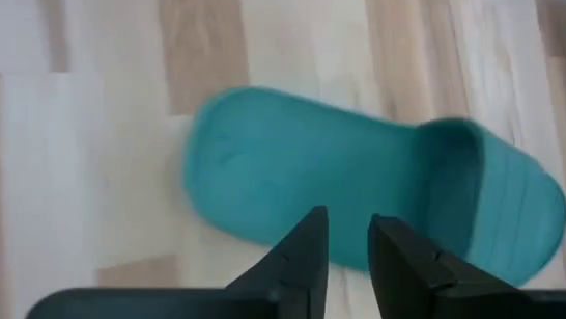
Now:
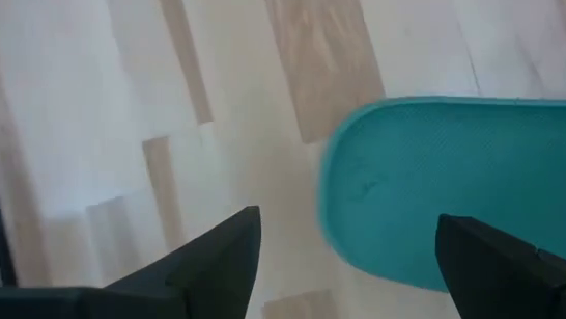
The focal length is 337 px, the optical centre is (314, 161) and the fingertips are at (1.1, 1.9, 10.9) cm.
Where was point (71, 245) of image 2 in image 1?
out of view
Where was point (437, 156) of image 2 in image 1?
[285, 142]
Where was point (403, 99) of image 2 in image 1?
[264, 88]
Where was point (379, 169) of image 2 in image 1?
[239, 144]
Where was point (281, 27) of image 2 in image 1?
[167, 2]
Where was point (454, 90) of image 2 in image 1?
[302, 93]
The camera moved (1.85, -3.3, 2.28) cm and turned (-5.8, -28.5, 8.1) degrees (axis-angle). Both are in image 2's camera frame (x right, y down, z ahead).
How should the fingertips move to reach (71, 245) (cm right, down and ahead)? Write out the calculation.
Same point in image 1: out of view, so can't triangulate
Estimated depth: about 19.0 cm
Right of the camera: about -13.9 cm
Down from the camera: about 4.8 cm
Offset = (right, down, depth) - fingertips = (-13.9, 4.8, 19.0) - (1.1, 1.9, 10.9) = (-15.0, 2.9, 8.1) cm
Is that point where the fingertips would close? no
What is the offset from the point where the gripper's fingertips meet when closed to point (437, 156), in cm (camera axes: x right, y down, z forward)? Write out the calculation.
Same point in image 1: (285, 142)
Lens distortion: small
Corrected for the turn = (285, 142) rotated by (5.8, 28.5, -8.1) degrees = (456, 96)
Parallax in y = 96 - 156 = -60 px
Pixels from centre = 96 - 161 = -65 px
Depth = (focal length * move down - pixels from centre * move ahead) / parallax = (337 * (-3.3) - (-65) * 2.28) / (-60) = (-1112.1 - (-148.2)) / (-60) = -963.9 / (-60) = 16.1 cm
Right of the camera = (x - centre x) * depth / focal length = (437 - 314) * 16.1 / 337 = 5.9 cm
Down from the camera = (y - centre y) * depth / focal length = (156 - 161) * 16.1 / 337 = -0.2 cm
Offset = (right, down, depth) - fingertips = (5.9, -0.2, 16.1) - (1.1, 1.9, 10.9) = (4.8, -2.1, 5.2) cm
Is that point where the fingertips would close? no
